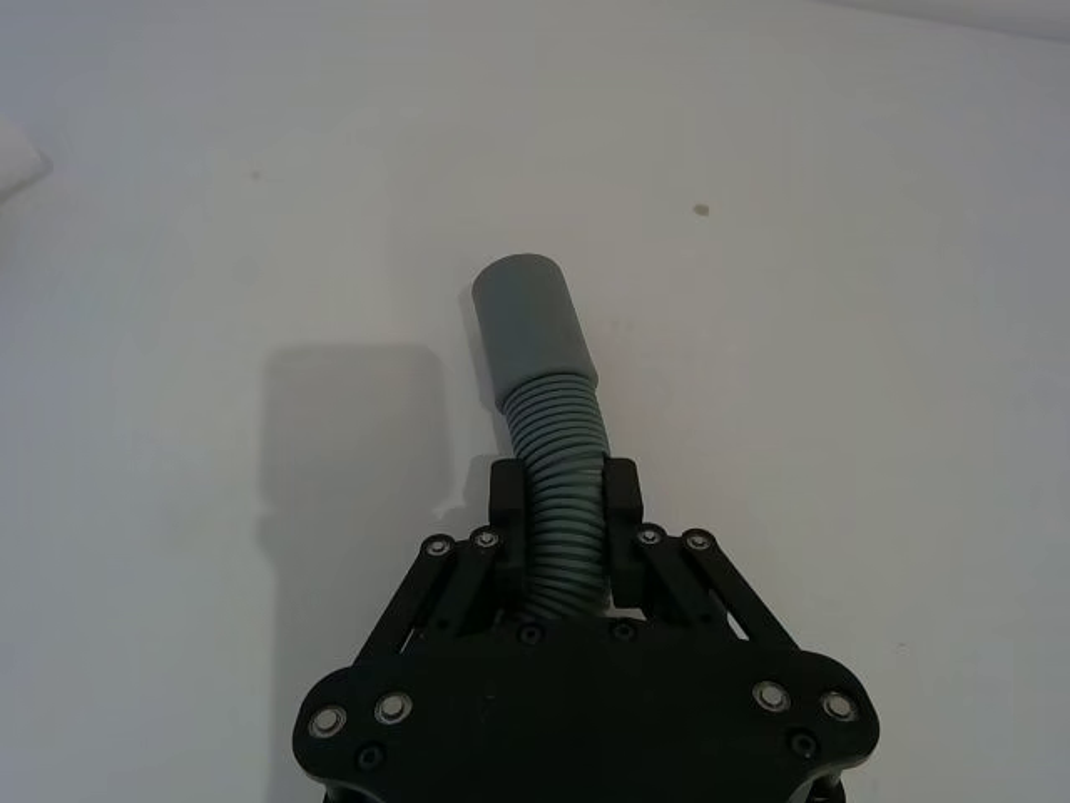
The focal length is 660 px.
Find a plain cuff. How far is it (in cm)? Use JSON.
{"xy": [527, 327], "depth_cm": 17.8}
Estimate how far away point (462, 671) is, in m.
0.114
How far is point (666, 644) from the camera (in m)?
0.117
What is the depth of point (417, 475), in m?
0.168
